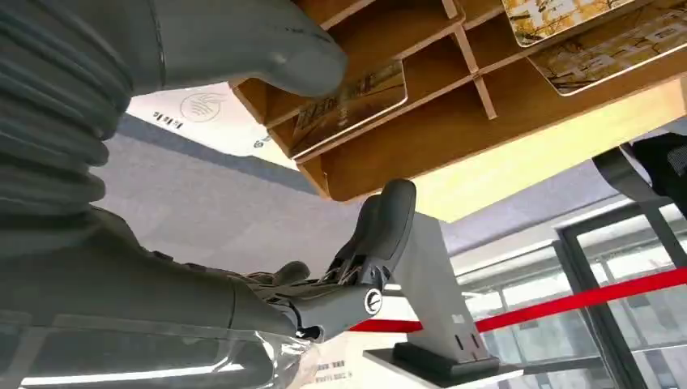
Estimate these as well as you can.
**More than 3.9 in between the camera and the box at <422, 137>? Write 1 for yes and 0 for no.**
1

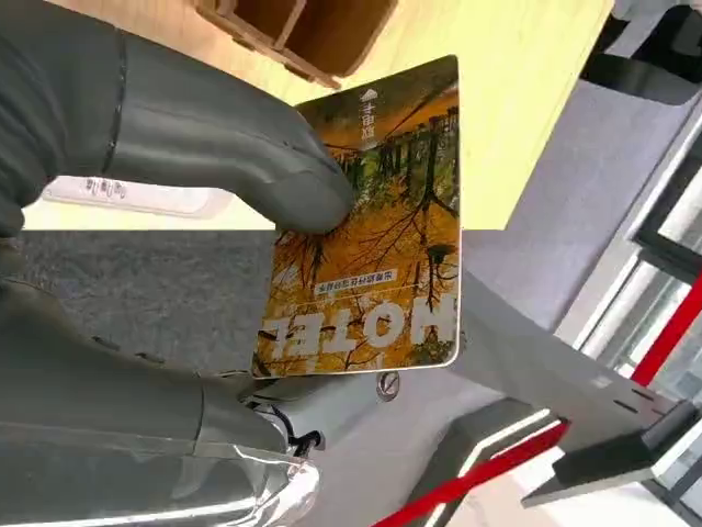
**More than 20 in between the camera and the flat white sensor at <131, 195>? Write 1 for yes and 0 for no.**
0

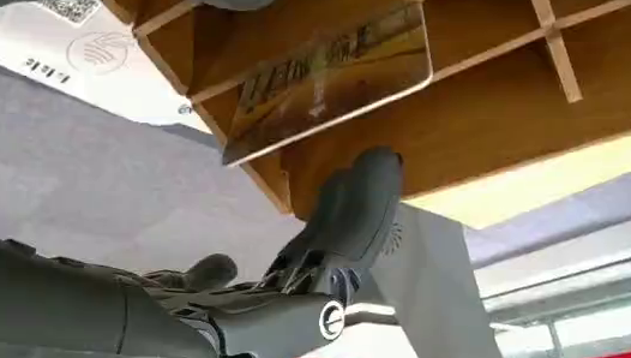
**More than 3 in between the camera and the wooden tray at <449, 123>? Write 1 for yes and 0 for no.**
1

